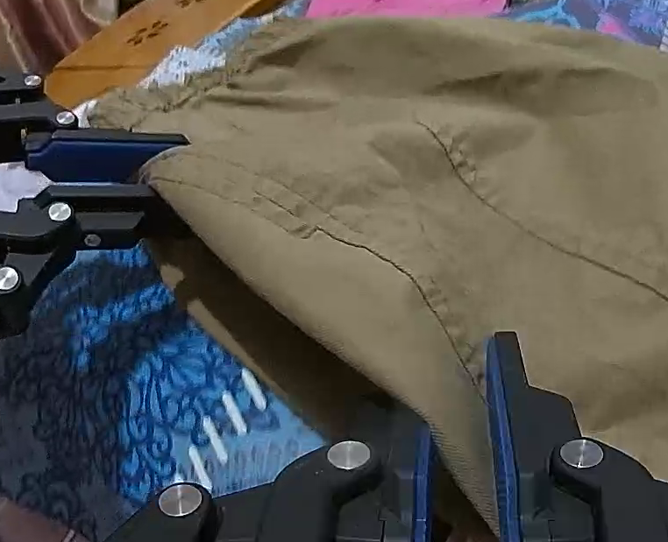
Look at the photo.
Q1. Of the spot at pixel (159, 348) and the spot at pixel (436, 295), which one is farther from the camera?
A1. It would be the spot at pixel (159, 348).

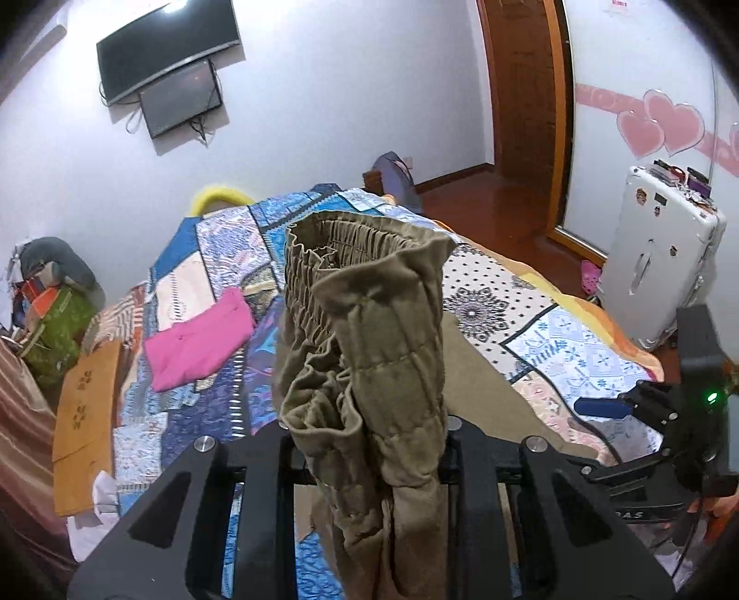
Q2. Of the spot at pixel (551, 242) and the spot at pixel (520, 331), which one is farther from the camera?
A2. It would be the spot at pixel (551, 242).

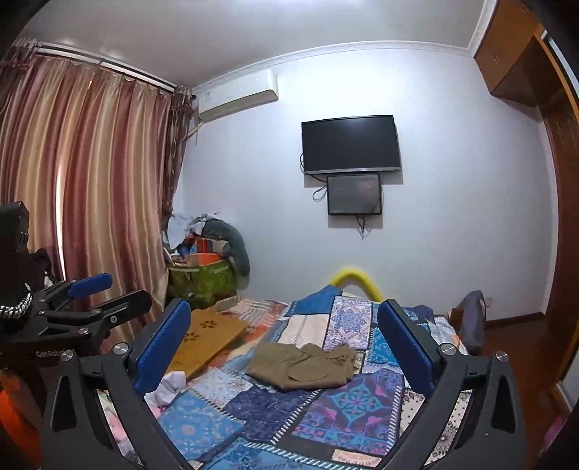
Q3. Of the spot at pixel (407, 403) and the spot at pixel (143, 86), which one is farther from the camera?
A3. It would be the spot at pixel (143, 86).

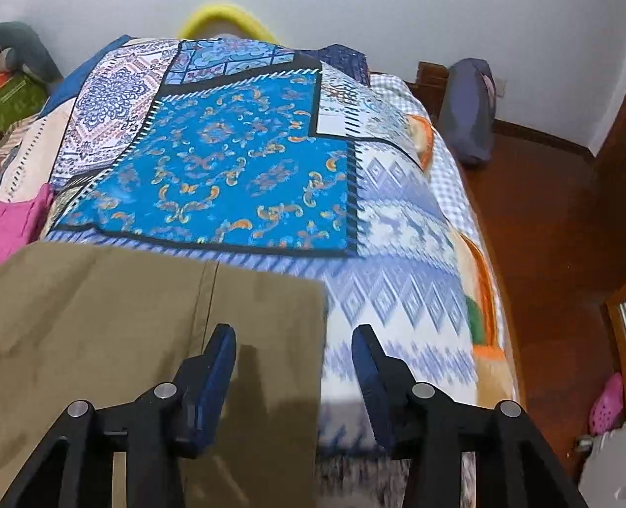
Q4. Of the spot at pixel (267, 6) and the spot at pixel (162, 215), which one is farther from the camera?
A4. It would be the spot at pixel (267, 6).

